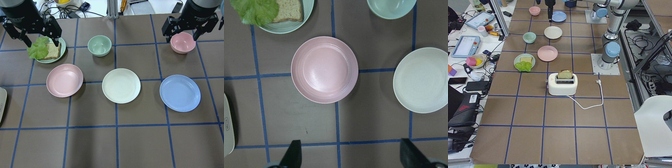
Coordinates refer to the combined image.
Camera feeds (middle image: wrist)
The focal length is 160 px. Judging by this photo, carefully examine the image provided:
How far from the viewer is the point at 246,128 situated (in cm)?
54.1

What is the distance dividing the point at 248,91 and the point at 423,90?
22.01 inches

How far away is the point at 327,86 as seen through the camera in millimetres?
517

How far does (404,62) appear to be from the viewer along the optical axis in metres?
0.485

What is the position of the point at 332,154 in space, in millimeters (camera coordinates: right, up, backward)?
(-16, -245, -556)

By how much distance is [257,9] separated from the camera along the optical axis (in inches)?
17.94

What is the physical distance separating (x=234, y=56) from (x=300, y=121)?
11.39 inches

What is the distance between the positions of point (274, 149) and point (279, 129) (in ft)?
0.250

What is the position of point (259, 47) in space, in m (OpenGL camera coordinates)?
(-0.241, 0.110, -0.497)

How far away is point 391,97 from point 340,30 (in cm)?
26.4

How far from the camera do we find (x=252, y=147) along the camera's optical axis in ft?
1.811

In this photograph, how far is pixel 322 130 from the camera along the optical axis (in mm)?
541

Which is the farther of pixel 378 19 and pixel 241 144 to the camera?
pixel 241 144

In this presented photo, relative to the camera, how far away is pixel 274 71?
1.670 feet

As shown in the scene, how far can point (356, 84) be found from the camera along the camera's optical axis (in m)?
0.515
